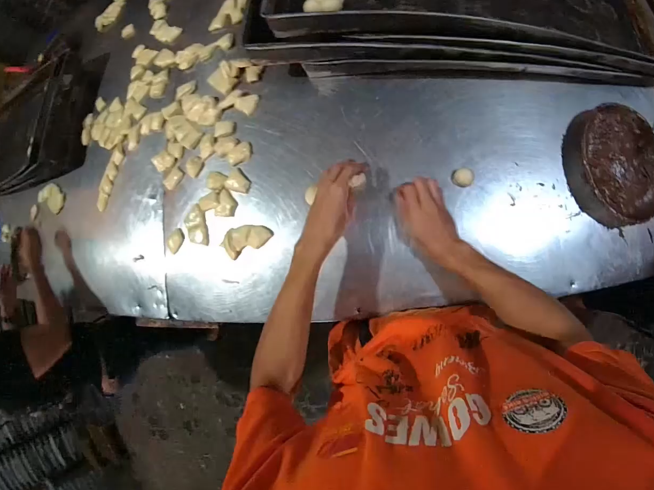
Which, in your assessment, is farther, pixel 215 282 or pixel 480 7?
pixel 215 282

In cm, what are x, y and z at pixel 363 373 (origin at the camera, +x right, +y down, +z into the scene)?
(3.9, 15.1, 36.3)

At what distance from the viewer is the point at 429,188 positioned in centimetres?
49.9

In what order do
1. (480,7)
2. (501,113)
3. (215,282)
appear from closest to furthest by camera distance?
(480,7), (501,113), (215,282)

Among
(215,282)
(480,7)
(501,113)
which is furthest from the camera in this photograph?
(215,282)

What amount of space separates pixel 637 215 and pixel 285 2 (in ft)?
2.466

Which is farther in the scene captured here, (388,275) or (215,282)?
(215,282)

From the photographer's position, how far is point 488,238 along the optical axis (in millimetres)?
525

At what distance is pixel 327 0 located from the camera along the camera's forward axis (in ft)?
1.404

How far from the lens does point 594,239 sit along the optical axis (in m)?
0.472

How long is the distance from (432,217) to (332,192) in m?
0.157

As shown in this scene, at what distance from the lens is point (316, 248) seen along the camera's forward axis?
17.93 inches

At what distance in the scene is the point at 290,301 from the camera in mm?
442

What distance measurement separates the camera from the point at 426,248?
19.69 inches

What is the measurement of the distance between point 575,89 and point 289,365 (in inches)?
29.13

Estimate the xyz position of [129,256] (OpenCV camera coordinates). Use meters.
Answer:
(-0.461, 0.032, 0.665)

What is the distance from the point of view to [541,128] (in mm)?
498

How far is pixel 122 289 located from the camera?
26.27 inches

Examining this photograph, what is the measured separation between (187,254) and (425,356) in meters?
0.497

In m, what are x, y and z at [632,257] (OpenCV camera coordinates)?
(0.615, 0.039, 0.454)

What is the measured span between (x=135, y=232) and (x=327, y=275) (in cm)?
45.7

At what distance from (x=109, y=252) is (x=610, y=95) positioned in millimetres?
1204
